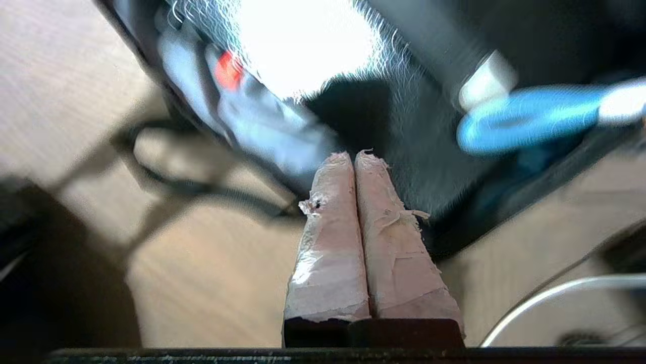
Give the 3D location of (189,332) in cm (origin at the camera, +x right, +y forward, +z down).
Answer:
(-18.2, 43.0, 19.9)

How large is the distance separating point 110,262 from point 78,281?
5.5 cm

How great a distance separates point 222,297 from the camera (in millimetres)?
412

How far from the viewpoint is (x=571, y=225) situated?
380 mm

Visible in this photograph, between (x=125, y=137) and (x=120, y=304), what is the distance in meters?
0.223

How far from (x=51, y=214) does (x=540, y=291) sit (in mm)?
603

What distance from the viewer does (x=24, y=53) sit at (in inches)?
12.58

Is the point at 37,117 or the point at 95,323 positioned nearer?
the point at 37,117

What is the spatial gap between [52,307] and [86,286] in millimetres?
57

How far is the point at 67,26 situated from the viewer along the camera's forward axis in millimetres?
312

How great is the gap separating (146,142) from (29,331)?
28.6 centimetres

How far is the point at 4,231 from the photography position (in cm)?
29.1

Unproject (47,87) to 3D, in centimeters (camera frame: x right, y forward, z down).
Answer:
(-28.6, 33.0, -9.9)

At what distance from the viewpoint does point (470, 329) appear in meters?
0.429

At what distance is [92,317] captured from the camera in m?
0.423

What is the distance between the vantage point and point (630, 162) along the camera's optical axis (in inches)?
14.11

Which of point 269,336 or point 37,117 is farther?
point 269,336

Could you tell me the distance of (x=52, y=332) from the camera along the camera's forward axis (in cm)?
41.1

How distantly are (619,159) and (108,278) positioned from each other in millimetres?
620

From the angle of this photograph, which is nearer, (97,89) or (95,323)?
(97,89)

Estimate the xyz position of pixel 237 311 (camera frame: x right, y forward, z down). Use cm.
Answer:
(-11.3, 41.9, 16.5)
